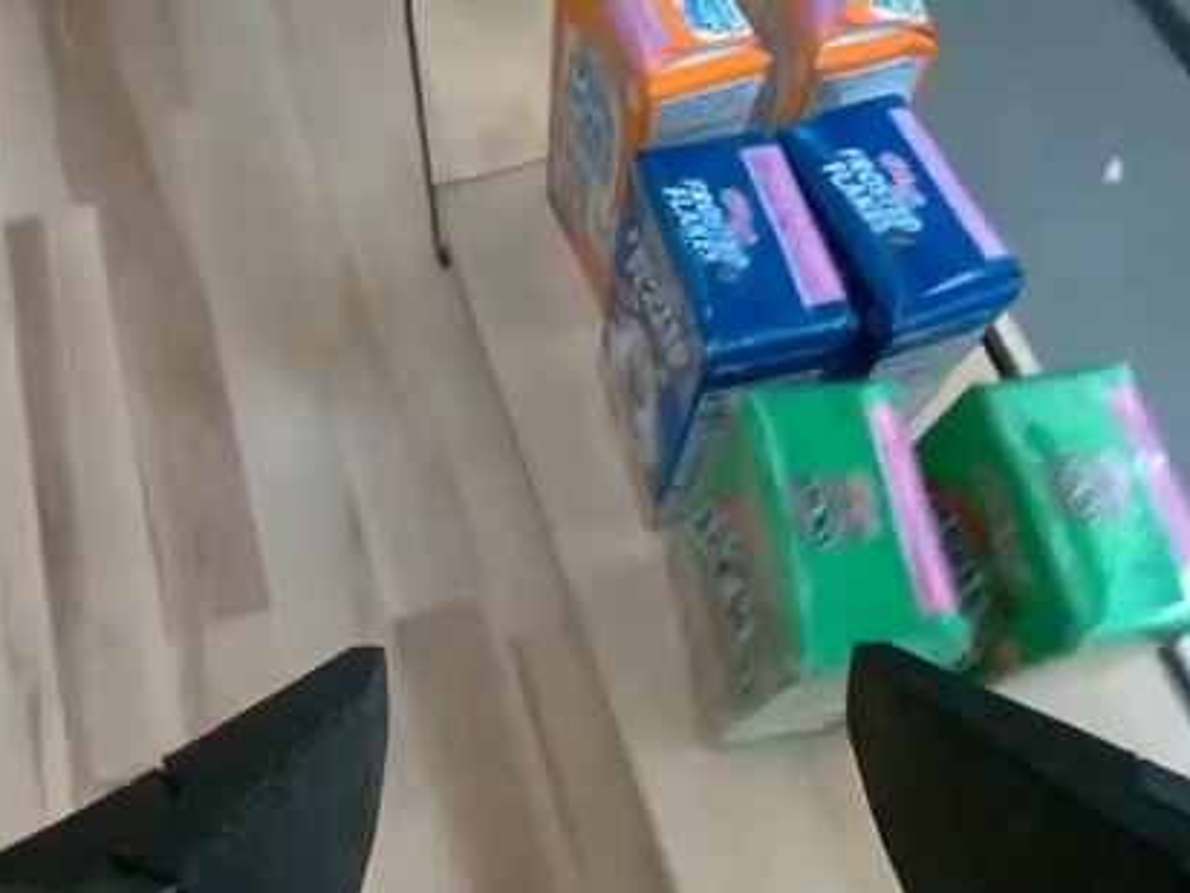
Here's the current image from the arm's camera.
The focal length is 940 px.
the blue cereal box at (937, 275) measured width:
4.0 centimeters
